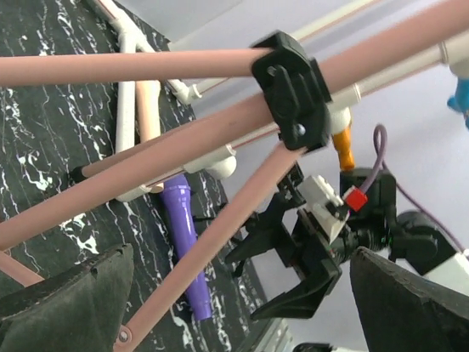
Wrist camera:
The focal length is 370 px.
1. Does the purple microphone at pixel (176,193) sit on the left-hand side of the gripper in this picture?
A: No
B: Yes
B
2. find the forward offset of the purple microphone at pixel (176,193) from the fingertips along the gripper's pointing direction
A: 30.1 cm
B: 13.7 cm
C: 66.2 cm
A
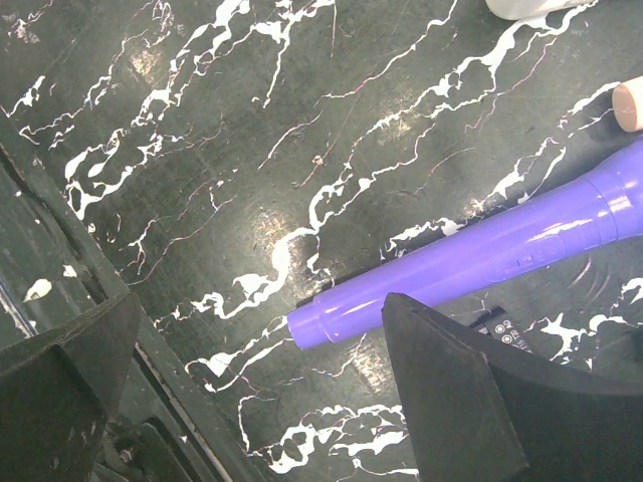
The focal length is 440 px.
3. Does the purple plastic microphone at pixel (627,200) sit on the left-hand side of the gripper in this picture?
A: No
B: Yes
A
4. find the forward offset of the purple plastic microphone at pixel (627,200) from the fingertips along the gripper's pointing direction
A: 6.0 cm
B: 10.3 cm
A
